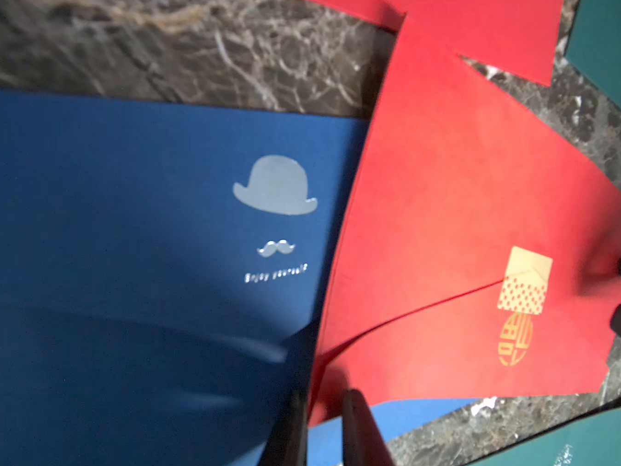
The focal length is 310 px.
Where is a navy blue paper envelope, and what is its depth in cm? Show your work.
Location: (136, 211)
Edges: (108, 318), (126, 101)
Span in pixels = √((126 − 108)² + (318 − 101)²) = 218 px
Real span ≈ 4.5 cm
Depth = focal length × real span ÷ span in pixels = 310 × 4.5 ÷ 218 = 6.4 cm
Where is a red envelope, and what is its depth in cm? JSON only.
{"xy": [473, 184], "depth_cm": 11.4}
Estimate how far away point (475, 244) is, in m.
0.120
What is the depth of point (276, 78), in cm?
8.1
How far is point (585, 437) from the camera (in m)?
0.200
